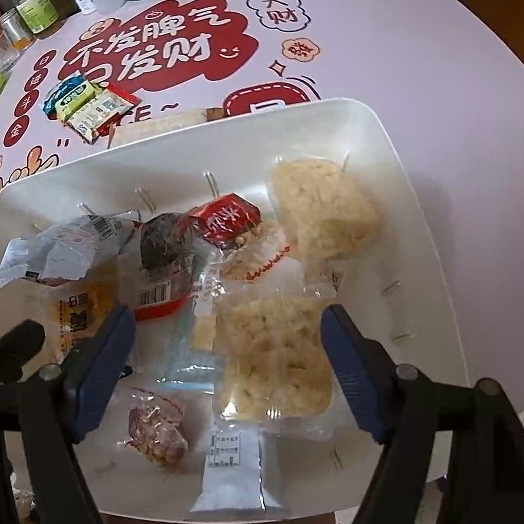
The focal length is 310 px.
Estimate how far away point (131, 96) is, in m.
0.353
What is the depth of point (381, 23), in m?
0.360
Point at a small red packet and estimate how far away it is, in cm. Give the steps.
Location: (226, 221)
Opposite edges: (201, 237), (245, 199)
Size in the image = sqrt((245 - 201)^2 + (237 - 199)^2) = 58 px
Physical size: about 3.9 cm
Distance from the camera = focal length * physical size / size in the image = 310 * 3.9 / 58 = 20.8 cm
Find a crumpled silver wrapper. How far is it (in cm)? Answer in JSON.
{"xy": [61, 251], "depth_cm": 18.4}
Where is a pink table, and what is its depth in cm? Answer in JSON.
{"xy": [432, 76], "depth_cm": 30.2}
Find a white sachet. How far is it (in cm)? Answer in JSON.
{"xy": [234, 473], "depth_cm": 12.7}
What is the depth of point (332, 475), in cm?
16.6
